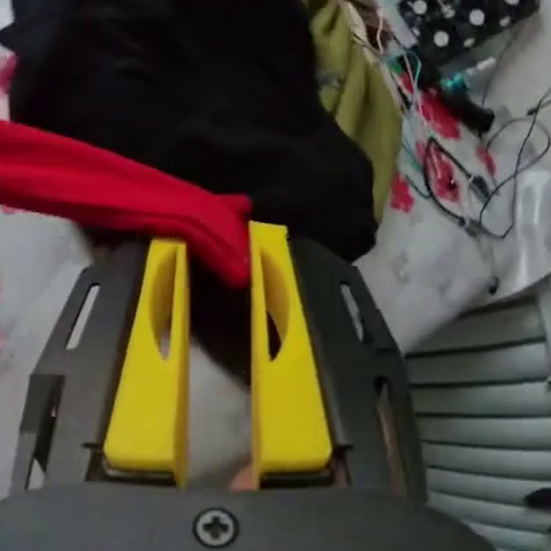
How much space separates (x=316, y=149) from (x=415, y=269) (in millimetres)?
264

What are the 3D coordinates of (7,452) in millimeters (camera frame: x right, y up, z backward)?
(-196, -142, -224)

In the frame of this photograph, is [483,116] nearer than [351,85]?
No

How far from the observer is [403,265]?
1.722ft

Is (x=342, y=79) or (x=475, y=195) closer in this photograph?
(x=342, y=79)

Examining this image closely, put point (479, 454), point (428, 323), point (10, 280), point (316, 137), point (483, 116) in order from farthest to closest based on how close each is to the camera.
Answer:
point (479, 454) → point (483, 116) → point (428, 323) → point (316, 137) → point (10, 280)

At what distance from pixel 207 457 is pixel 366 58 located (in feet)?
1.821

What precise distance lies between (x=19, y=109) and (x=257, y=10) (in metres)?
0.294

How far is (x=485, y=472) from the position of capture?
104.7 cm

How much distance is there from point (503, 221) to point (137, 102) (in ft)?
2.657

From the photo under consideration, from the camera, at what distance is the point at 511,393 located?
3.120 feet

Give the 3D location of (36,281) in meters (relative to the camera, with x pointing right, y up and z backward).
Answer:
(-0.192, -0.008, -0.267)

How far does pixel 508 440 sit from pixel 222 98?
1176 mm

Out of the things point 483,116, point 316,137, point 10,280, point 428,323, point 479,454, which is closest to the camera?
point 10,280

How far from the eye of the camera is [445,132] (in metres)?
0.712

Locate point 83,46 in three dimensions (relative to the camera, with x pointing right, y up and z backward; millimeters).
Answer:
(-180, 224, -293)

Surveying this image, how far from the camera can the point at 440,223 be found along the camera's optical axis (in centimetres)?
61.1

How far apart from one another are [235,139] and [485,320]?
0.940 metres

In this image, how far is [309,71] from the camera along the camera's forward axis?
43.0 cm

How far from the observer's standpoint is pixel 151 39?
330mm

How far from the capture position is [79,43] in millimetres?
290

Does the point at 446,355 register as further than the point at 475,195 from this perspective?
Yes

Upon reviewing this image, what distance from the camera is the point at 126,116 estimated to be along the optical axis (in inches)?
11.98
